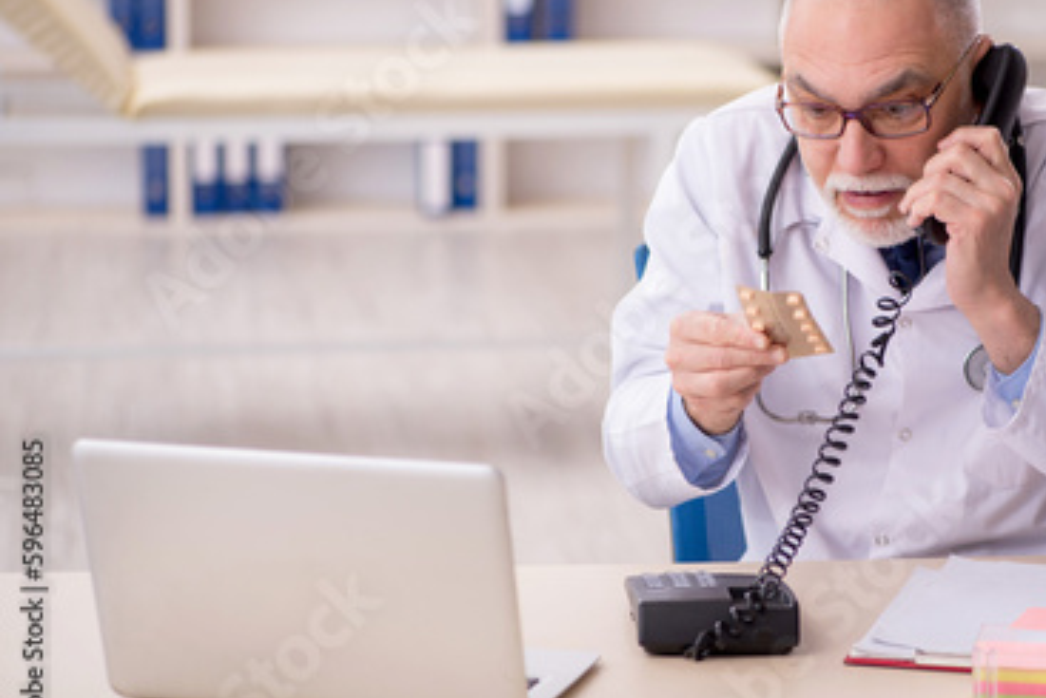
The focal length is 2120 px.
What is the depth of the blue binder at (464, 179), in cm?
631.2
